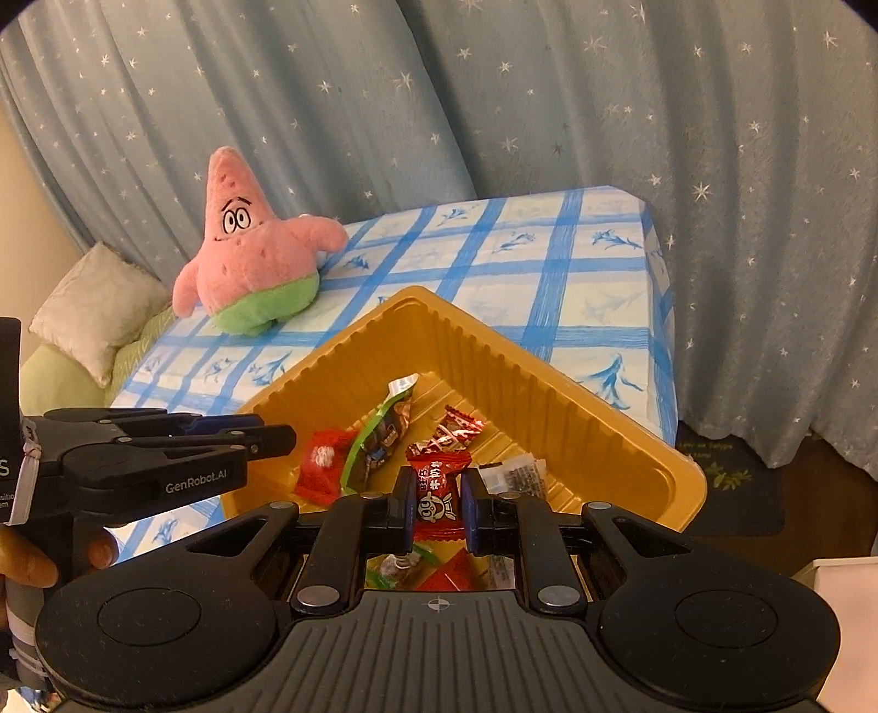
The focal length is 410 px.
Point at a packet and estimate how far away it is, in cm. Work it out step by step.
Position in the image: (382, 431)
Endpoints: (366, 425), (397, 444)
Apparent span = √((397 - 366)² + (444 - 425)²) = 36 px
Real span ≈ 2.7 cm
Distance = focal length · real span / apparent span = 410 · 2.7 / 36 = 30.8 cm
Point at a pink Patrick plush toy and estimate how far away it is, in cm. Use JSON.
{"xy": [251, 273], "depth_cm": 43.4}
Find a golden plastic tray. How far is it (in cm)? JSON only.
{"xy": [596, 451], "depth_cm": 20.3}
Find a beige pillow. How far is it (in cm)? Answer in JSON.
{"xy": [105, 300], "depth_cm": 100.8}
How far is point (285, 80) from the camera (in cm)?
58.2
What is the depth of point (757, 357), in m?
0.683
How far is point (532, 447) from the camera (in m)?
0.259
